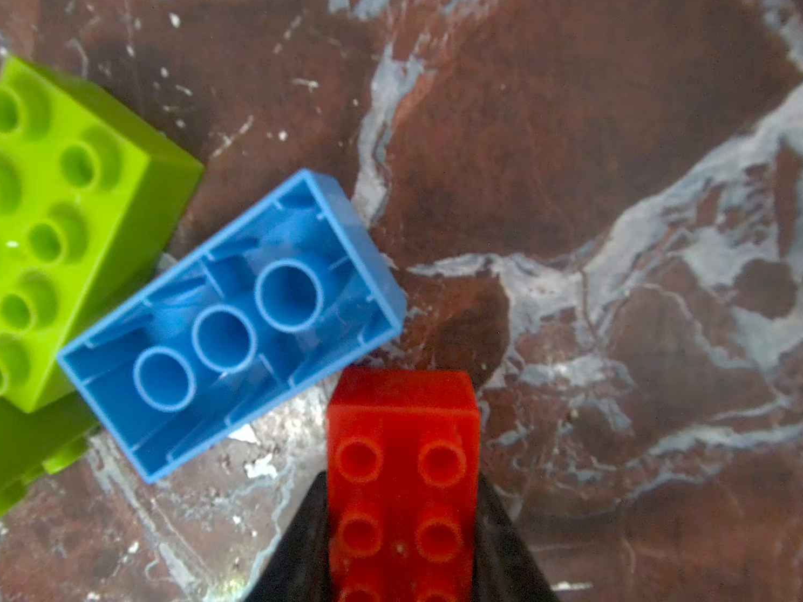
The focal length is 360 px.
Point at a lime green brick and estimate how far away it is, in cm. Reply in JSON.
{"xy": [72, 189], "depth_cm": 6.8}
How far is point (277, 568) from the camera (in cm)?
6.3
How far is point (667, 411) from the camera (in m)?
0.089
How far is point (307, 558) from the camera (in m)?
0.066
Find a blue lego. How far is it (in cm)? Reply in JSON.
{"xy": [285, 299], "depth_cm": 7.2}
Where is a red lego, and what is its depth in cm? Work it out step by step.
Location: (403, 418)
Edges: (327, 484), (477, 484)
Size in the image = 477 - 327 = 150 px
Actual size ≈ 3.1 cm
Depth = focal length · actual size / size in the image = 360 · 3.1 / 150 = 7.4 cm
